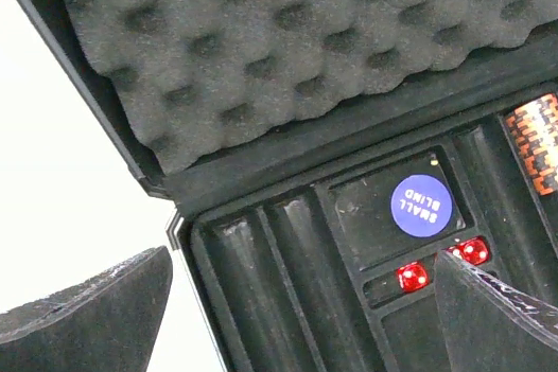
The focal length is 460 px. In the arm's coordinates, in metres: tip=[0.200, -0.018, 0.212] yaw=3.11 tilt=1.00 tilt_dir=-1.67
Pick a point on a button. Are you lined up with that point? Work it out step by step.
Button: pixel (421, 205)
Going straight down, the gripper lands at: (285, 259)
Error right in the picture ~ 0.104 m
Error up in the picture ~ 0.042 m
Picture right, in the arm's axes = (cos(yaw), sin(yaw)) = (cos(3.11), sin(3.11)) = (-1.000, 0.032)
Picture up, in the arm's axes = (-sin(yaw), cos(yaw)) = (-0.032, -1.000)
Move = error right * picture right + error up * picture up = 0.104 * (-1.000, 0.032) + 0.042 * (-0.032, -1.000) = (-0.105, -0.039) m
Goal = tip + move = (0.200, -0.018) + (-0.105, -0.039) = (0.095, -0.057) m
Distance to move = sqrt((-0.105)**2 + (-0.039)**2) = 0.112 m
Lined up (within 0.02 m)? 0.112 >= 0.02, so no
